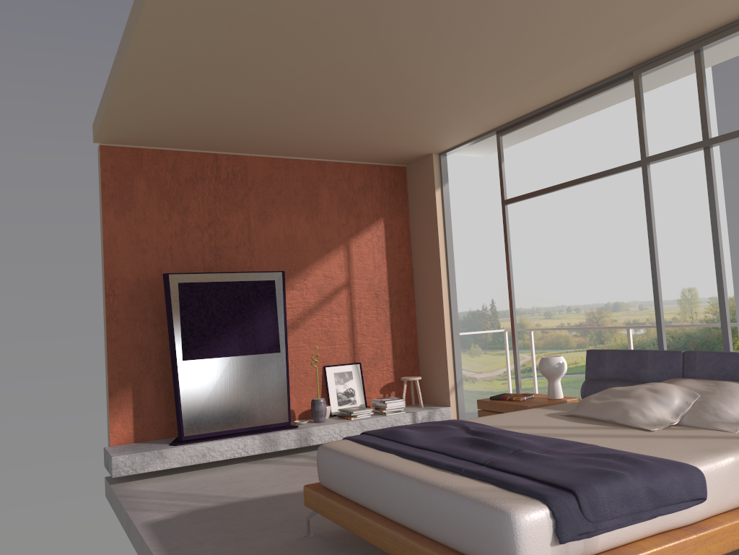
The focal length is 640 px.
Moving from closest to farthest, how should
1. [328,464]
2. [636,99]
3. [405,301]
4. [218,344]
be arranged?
[328,464]
[636,99]
[218,344]
[405,301]

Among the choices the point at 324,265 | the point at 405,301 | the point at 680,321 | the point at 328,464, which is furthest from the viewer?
the point at 680,321

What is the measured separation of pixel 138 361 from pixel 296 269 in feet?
6.21

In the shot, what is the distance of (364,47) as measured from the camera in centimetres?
439

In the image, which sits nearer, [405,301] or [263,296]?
[263,296]

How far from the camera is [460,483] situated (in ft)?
9.13

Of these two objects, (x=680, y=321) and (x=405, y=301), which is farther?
(x=680, y=321)

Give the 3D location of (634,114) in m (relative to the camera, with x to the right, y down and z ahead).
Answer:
(9.60, -5.89, 23.16)

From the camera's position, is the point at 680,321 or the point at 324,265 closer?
the point at 324,265

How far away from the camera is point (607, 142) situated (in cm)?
2329

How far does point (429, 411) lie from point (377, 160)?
9.66 ft

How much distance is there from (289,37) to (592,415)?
10.2 ft

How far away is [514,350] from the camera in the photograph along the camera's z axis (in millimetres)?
6426

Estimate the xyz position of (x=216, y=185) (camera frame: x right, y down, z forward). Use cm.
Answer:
(-161, -96, 670)

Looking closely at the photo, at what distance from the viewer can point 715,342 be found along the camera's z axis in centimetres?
2225

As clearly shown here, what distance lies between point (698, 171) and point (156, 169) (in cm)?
2145

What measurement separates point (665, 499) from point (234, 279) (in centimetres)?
454

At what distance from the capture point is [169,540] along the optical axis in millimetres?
4020

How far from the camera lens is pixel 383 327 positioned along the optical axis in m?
7.51

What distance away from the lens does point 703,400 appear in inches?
148

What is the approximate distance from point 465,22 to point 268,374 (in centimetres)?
377

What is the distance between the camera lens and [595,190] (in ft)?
76.4

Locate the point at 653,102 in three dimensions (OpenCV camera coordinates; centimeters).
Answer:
(1023, -628, 2306)
